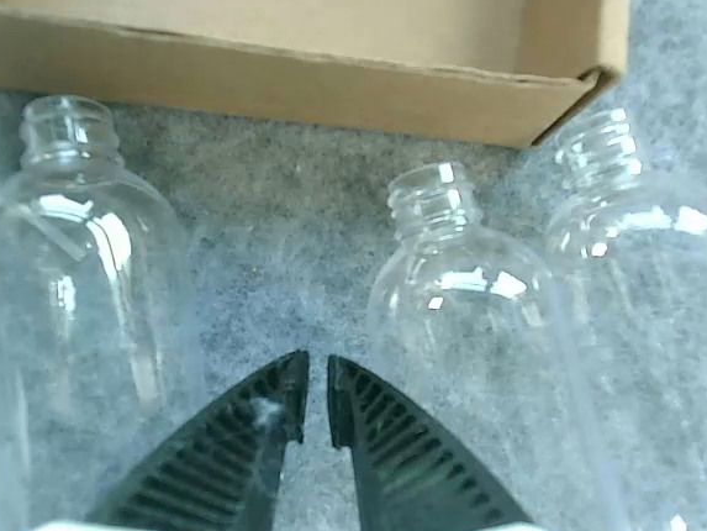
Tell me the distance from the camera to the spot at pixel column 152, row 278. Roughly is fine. around 0.14 m
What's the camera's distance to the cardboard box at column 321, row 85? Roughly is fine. around 0.12 m
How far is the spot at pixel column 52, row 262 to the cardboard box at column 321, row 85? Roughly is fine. around 0.08 m
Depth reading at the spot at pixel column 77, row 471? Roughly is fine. around 0.13 m
